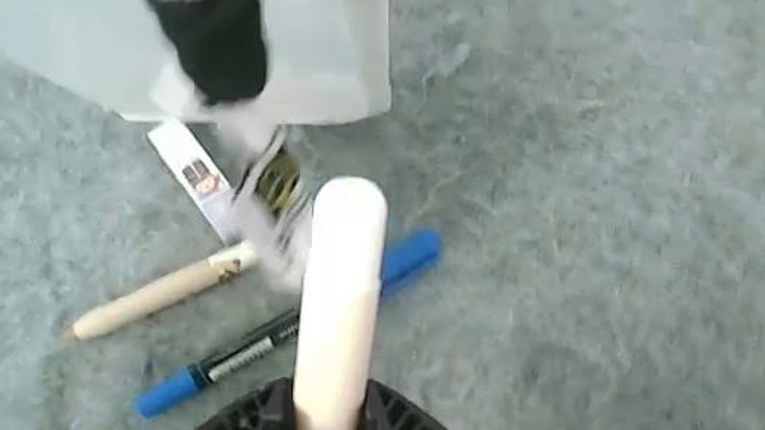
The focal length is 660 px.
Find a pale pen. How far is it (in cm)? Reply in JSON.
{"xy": [337, 273], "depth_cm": 12.1}
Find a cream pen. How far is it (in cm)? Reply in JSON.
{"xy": [330, 309], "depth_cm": 12.3}
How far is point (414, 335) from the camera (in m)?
0.281
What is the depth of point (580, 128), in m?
0.311
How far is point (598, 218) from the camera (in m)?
0.295
